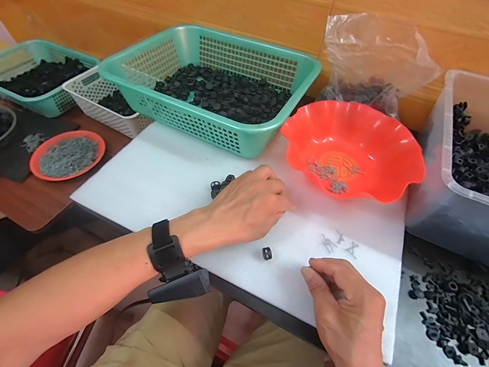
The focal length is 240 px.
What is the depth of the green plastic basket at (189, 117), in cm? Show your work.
Edge pixels: (109, 56), (279, 127)
Actual span ≈ 39.7 cm
Span in the image = √((279 − 109)² + (127 − 56)²) = 184 px
Distance from the camera = focal length × actual span ÷ span in the image = 240 × 39.7 ÷ 184 = 51.8 cm
